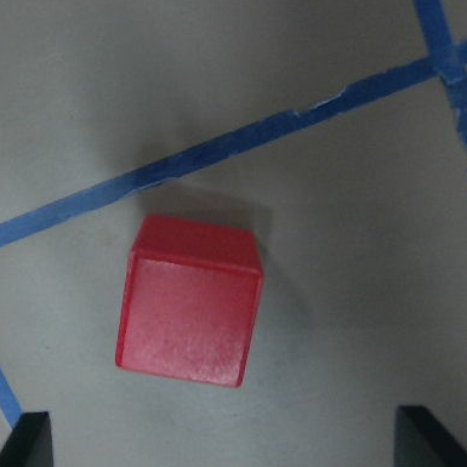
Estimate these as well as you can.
how far is the hand from the red block at the finger tips Answer: 0.058 m
